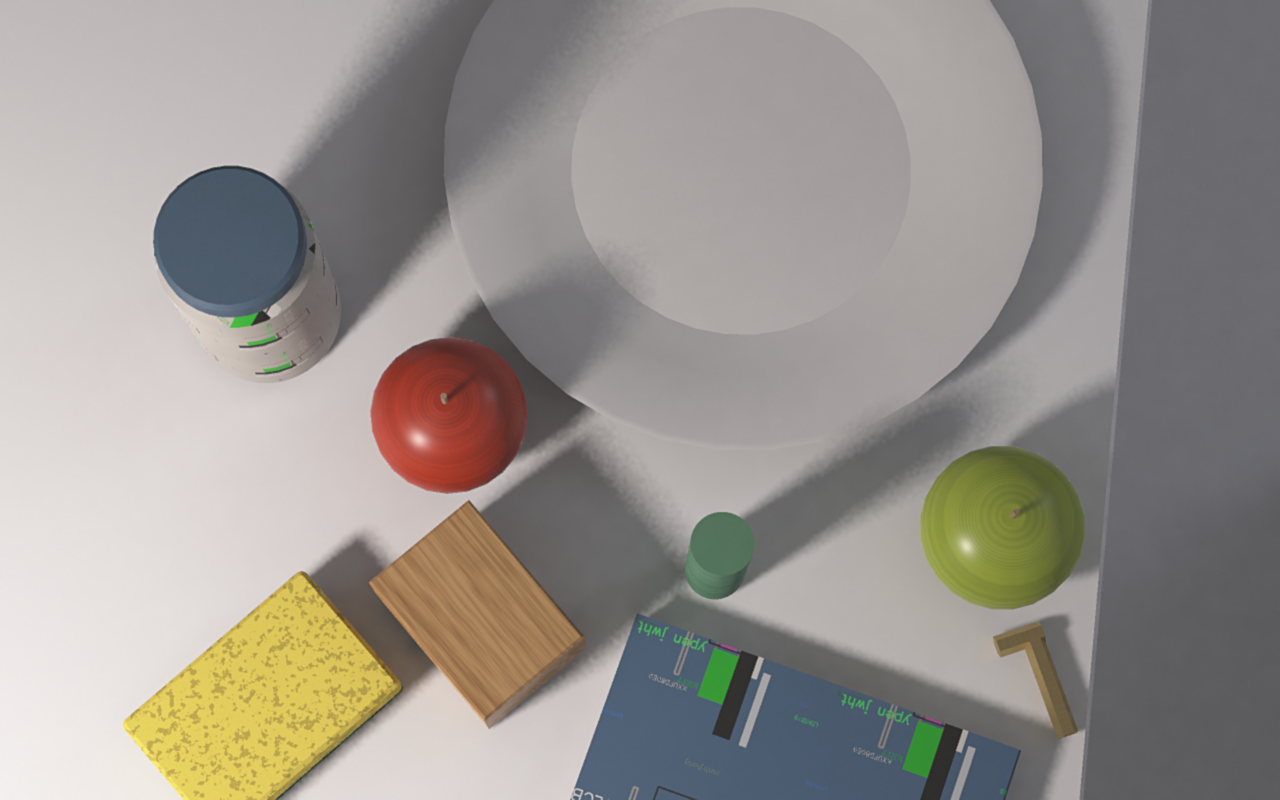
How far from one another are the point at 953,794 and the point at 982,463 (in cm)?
13.8

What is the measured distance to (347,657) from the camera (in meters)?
1.126

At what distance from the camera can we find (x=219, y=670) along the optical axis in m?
1.124

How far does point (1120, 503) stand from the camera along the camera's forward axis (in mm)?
2063

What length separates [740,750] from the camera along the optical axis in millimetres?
1132

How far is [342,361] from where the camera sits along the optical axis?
1178mm

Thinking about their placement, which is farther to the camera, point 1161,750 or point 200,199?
point 1161,750

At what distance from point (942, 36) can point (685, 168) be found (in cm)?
12.7

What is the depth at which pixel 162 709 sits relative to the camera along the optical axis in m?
1.121

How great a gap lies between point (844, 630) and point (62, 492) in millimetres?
339

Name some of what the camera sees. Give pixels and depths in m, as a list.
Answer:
- hex key (1042, 672): 1.147 m
- block (479, 614): 1.112 m

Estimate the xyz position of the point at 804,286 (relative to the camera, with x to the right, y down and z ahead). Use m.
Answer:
(0.071, -0.049, 1.183)

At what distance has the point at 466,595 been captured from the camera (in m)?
1.114

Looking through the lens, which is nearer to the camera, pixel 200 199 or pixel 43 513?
pixel 200 199

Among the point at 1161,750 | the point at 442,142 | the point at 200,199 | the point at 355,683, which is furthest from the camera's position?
the point at 1161,750

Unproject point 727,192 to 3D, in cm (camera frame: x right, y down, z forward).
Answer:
(3.8, -9.1, 119.1)

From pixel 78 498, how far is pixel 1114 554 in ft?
3.524

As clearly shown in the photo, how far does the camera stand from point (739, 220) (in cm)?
118.9
